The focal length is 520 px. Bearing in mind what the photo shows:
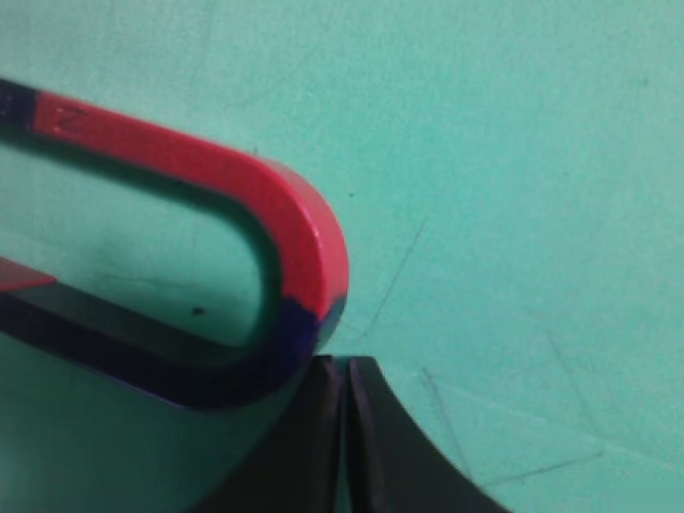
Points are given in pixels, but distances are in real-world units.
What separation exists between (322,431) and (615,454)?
92 millimetres

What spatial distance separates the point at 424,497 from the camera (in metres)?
0.066

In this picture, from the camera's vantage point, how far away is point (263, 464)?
0.241 feet

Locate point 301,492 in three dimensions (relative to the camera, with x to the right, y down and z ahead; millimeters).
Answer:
(-5, 32, 66)

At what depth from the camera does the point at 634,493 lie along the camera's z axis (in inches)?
5.29

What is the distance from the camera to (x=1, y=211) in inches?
6.94

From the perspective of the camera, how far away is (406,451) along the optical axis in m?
0.077

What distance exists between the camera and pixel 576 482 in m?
0.137

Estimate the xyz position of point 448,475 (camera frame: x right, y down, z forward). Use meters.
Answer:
(0.014, 0.033, 0.072)

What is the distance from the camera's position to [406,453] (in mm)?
77

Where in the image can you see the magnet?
[305,241]

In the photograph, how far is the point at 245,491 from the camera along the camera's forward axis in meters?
0.066
